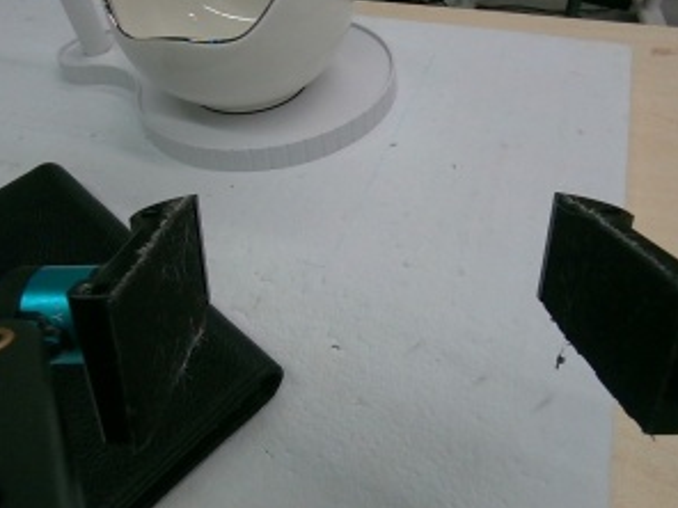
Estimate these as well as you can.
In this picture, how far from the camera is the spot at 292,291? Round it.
0.22 metres, roughly.
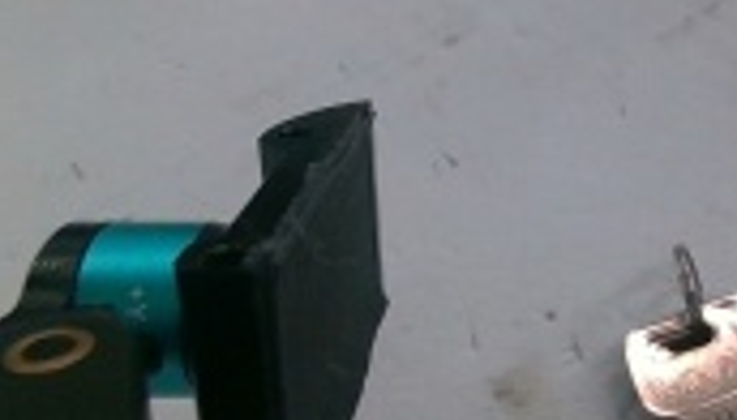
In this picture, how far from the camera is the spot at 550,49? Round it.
0.24 metres, roughly.
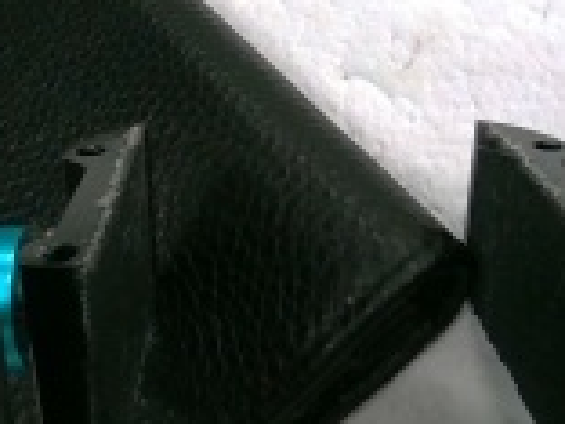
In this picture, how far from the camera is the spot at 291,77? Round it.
0.14 metres, roughly.
